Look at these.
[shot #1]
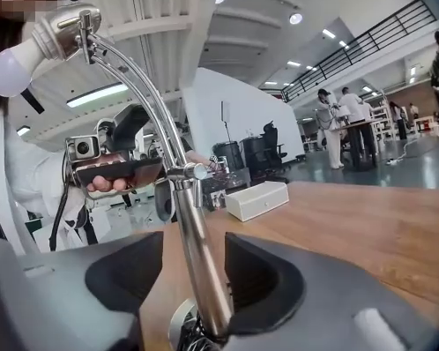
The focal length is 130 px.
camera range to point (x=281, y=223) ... 0.43 m
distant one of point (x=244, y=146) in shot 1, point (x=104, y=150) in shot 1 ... Point (x=244, y=146) in shot 1
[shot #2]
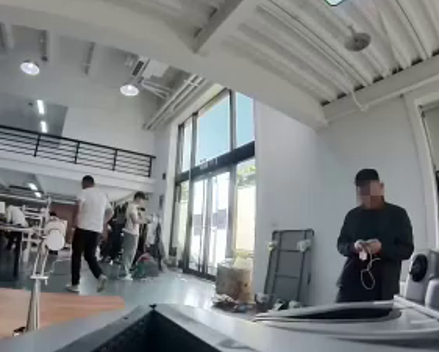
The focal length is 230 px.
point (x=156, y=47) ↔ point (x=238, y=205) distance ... 3.52 m
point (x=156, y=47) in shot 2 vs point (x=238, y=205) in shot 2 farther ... Point (x=238, y=205) in shot 2
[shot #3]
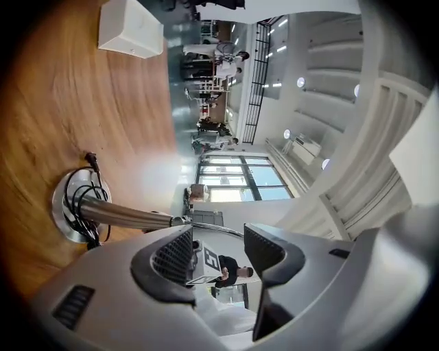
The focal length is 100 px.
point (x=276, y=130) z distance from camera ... 5.94 m
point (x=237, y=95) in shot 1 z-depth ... 3.48 m
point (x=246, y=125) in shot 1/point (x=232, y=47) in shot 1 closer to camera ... Point (x=246, y=125) in shot 1
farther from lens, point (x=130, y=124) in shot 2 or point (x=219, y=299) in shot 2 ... Point (x=130, y=124) in shot 2
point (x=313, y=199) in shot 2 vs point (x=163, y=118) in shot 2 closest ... Point (x=313, y=199) in shot 2
